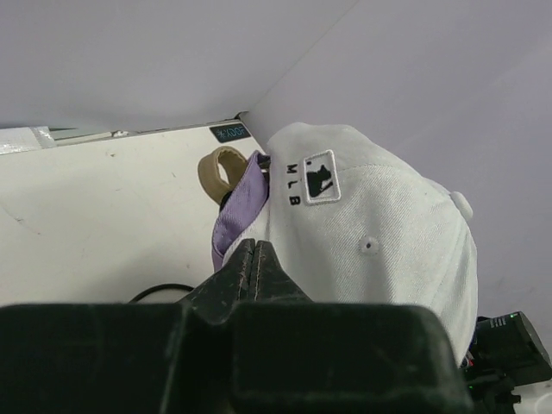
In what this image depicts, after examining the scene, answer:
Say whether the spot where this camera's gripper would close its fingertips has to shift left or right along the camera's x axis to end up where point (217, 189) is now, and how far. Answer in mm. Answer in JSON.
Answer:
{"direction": "left", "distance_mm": 23}

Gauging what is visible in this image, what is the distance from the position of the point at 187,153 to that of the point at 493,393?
1.622ft

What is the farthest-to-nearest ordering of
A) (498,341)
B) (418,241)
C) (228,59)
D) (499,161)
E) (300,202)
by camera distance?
(499,161)
(228,59)
(498,341)
(300,202)
(418,241)

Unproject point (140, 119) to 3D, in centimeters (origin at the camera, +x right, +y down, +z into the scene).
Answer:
(-18.0, -12.6, 46.8)

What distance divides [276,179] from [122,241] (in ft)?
0.76

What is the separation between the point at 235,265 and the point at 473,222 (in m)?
0.60

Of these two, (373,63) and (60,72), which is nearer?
(60,72)

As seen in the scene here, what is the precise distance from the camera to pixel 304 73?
0.64 m

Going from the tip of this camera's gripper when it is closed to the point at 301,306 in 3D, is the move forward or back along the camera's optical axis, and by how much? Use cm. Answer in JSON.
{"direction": "back", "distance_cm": 11.5}

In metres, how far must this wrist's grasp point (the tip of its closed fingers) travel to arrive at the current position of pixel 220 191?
0.05

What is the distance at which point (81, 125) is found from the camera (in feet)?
1.32

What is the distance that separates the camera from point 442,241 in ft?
0.50

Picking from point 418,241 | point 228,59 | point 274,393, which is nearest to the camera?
point 274,393

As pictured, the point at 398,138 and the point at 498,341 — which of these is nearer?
the point at 498,341

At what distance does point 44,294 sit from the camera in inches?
10.66

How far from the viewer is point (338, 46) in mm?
597

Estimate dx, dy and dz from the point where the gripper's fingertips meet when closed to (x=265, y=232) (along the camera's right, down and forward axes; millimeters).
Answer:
(3, -6, 17)

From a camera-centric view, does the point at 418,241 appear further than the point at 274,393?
Yes

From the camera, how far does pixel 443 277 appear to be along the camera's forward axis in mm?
148

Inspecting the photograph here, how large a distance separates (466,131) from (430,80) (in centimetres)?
10.1

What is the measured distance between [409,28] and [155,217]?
0.49 metres

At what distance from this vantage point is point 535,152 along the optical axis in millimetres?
515

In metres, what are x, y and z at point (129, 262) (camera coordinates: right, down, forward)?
(-0.140, 0.053, 0.339)

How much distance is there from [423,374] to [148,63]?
1.369ft

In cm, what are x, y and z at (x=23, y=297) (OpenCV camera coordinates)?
(-19.1, 6.8, 26.0)

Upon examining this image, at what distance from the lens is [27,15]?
24.5 cm

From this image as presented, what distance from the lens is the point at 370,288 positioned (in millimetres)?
138
